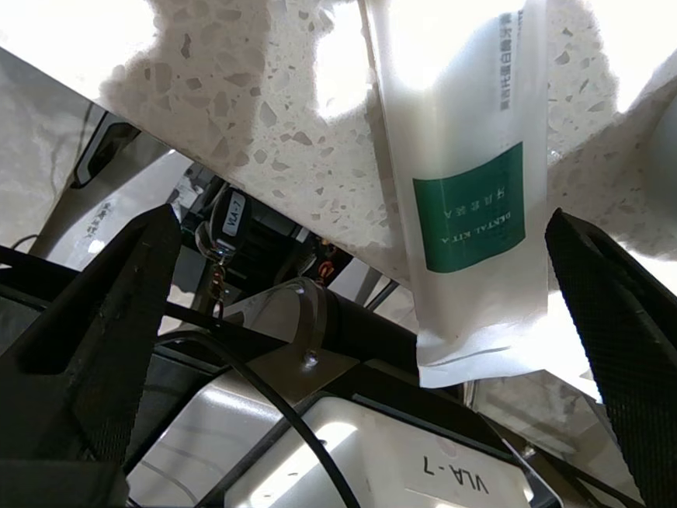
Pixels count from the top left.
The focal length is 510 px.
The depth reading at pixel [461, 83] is 103 mm.
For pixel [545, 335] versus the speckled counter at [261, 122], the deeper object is pixel [545, 335].
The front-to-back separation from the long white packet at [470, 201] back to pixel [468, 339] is 38 mm.
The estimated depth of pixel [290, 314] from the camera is 404 mm.
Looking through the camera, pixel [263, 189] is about 123 mm away.
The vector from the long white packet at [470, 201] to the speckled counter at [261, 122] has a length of 51 mm.
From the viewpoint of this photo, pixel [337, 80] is 110 mm away.
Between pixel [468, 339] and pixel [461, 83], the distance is 81 mm.
